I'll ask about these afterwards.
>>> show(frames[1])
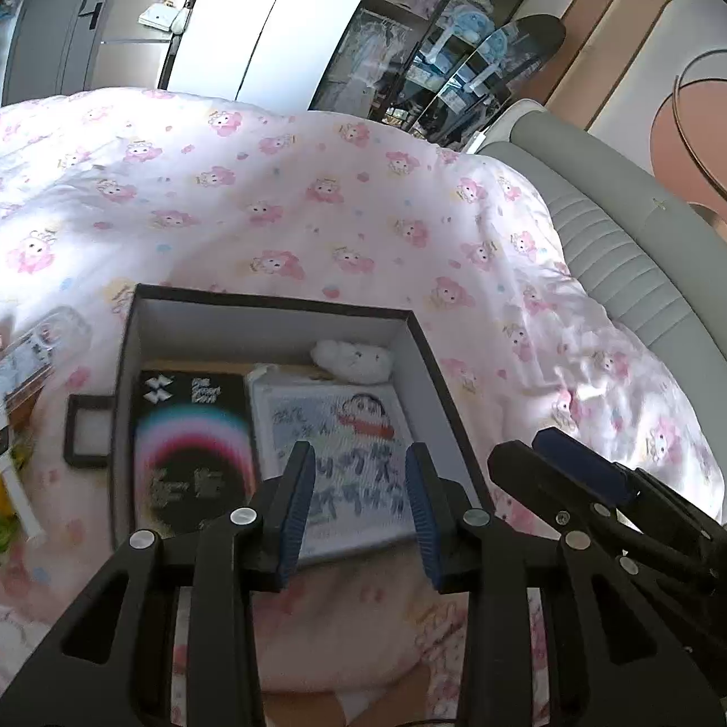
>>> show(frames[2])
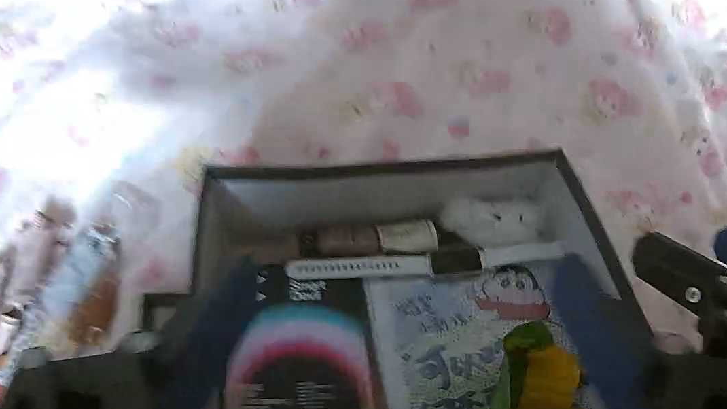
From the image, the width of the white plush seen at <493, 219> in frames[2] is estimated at 4 cm.
